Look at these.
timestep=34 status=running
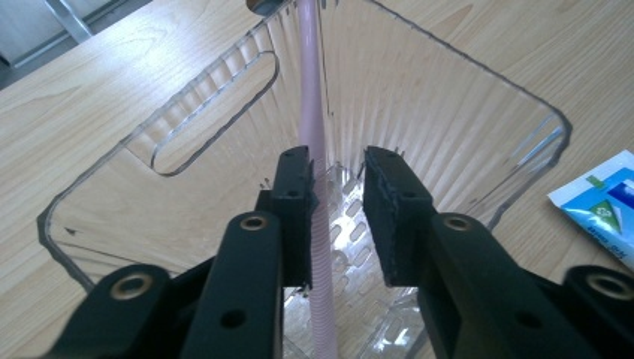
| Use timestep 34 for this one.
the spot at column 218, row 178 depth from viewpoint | 12.2 centimetres |
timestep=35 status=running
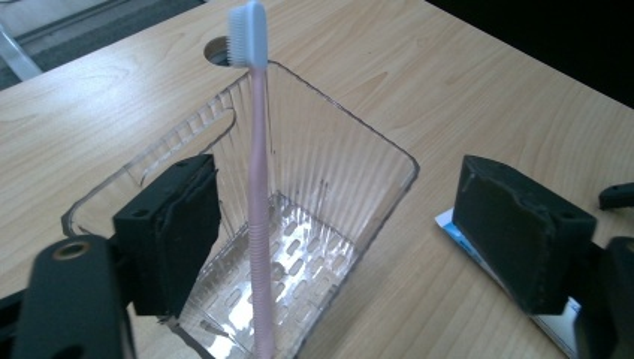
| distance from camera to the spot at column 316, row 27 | 36.2 centimetres |
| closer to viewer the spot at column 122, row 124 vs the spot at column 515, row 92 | The spot at column 122, row 124 |
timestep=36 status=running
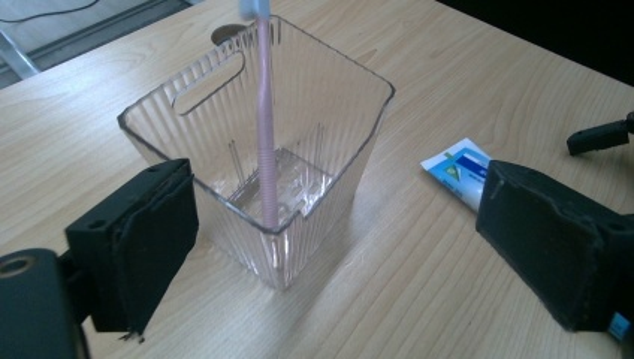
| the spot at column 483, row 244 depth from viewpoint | 24.3 centimetres |
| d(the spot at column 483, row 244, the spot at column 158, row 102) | 23.5 centimetres |
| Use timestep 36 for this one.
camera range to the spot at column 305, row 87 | 21.5 centimetres |
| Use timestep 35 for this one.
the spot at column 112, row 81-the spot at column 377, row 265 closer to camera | The spot at column 377, row 265 |
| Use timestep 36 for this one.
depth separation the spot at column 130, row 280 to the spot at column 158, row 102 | 9.0 centimetres |
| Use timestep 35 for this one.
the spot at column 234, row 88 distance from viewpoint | 14.7 centimetres |
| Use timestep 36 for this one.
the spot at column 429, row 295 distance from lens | 22.0 centimetres |
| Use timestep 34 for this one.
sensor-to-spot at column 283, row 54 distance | 11.3 centimetres |
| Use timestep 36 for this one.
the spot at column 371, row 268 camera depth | 22.8 centimetres |
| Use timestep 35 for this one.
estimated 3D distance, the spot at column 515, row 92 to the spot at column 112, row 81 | 39.3 centimetres |
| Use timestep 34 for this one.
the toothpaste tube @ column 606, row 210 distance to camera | 16.6 centimetres |
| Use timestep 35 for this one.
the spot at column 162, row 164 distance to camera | 13.2 centimetres |
